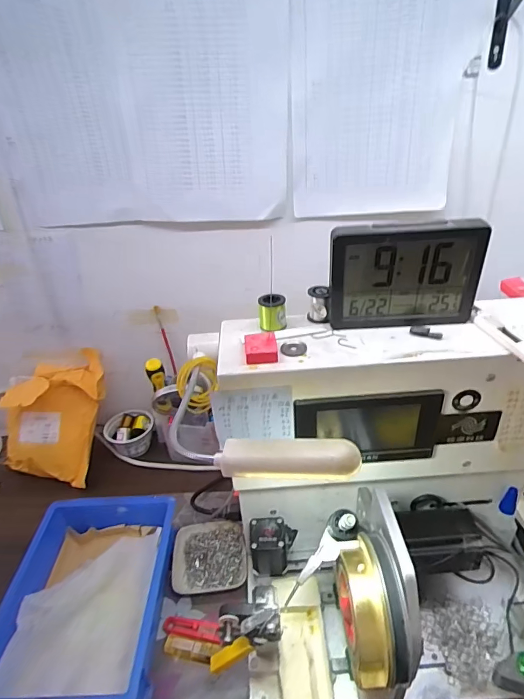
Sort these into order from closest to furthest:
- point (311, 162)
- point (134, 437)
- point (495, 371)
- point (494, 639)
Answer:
point (495, 371), point (494, 639), point (311, 162), point (134, 437)

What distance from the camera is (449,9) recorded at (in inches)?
19.64

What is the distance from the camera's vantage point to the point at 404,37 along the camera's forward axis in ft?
1.682

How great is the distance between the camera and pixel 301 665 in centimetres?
47.8

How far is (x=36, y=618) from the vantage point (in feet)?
1.748

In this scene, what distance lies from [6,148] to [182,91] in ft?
0.785

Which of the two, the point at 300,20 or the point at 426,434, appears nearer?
the point at 426,434

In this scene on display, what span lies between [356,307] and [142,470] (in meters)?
0.549

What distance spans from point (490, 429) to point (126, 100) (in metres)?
0.561

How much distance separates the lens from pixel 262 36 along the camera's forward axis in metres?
0.510

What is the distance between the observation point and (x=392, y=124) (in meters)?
0.562

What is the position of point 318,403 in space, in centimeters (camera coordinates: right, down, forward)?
(5.2, 5.0, 40.0)

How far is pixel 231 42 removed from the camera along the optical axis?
20.22 inches

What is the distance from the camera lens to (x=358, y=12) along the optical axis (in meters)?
0.500

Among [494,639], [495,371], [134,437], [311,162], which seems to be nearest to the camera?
[495,371]

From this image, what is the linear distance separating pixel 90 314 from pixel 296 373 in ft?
1.577

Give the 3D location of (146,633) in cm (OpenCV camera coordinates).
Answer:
(-12.5, 30.8, 47.0)

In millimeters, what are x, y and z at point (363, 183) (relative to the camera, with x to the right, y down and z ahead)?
(141, -231, 602)

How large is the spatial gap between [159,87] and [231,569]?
61.9cm

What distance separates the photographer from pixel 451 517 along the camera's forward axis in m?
0.501

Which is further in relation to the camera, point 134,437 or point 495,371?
point 134,437
